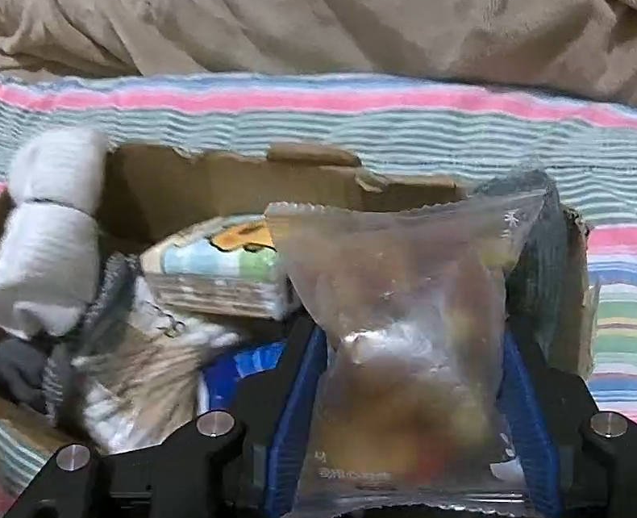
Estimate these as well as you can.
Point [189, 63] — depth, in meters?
0.351 m.

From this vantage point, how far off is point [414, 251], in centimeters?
12.3 cm.

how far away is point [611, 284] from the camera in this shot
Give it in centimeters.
18.0 cm.

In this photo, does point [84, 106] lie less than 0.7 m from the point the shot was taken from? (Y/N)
Y.

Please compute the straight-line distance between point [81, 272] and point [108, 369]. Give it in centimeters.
4.5 cm.

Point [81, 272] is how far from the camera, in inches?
7.5 in.

